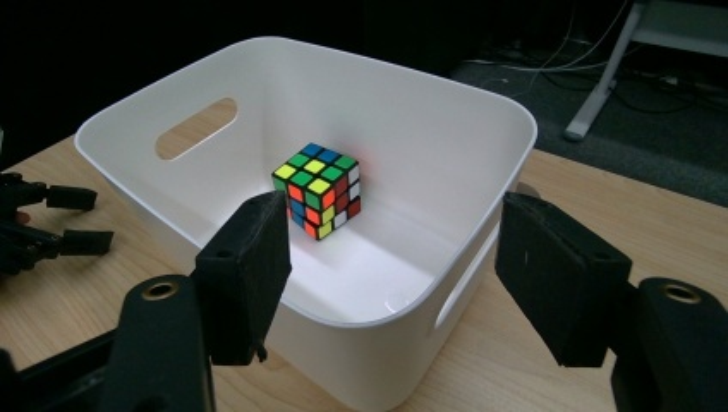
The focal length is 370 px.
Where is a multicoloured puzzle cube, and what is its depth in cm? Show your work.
Position in the image: (316, 175)
Endpoints: (298, 153), (346, 220)
Size in pixels = sqrt((346 - 298)**2 + (220 - 153)**2) = 82 px
Actual size ~ 7.5 cm
Depth = focal length * actual size / size in pixels = 370 * 7.5 / 82 = 33.8 cm
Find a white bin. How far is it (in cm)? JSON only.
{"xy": [438, 138], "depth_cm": 28.0}
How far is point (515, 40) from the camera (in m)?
1.936
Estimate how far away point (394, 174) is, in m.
0.333
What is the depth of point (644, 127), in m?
1.442
